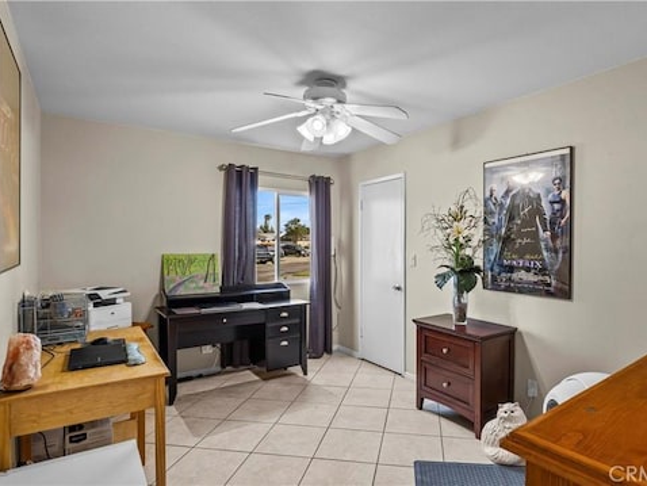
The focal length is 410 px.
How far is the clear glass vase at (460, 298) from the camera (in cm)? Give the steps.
Opposite edges: (456, 277), (456, 325)
Real size ≈ 36.4 cm
Size in the image = 325 - 277 = 48 px
Depth = focal length * real size / size in the image = 410 * 36.4 / 48 = 310.9 cm
